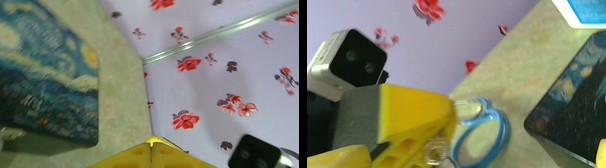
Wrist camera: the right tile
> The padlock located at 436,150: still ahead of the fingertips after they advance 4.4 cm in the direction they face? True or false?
False.
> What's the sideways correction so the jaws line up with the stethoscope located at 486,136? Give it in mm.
Approximately 12 mm to the right.
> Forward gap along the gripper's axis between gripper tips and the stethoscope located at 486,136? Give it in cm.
That'd be 27.4 cm.
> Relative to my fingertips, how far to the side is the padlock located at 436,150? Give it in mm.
From here, 25 mm to the left.
